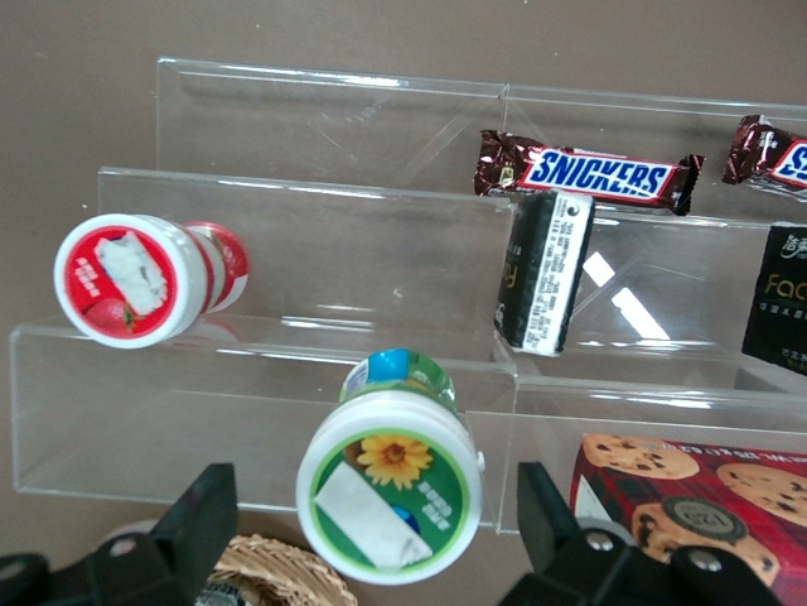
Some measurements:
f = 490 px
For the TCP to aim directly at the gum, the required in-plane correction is 5 mm to the right and 0 mm down.
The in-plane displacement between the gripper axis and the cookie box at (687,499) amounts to 109 mm to the right and 18 mm down.
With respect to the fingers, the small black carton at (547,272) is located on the right.
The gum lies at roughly 138 mm from the camera.
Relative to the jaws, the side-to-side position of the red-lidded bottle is 98 mm to the left.
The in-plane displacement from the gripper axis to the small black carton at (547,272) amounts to 72 mm to the right and 59 mm up.
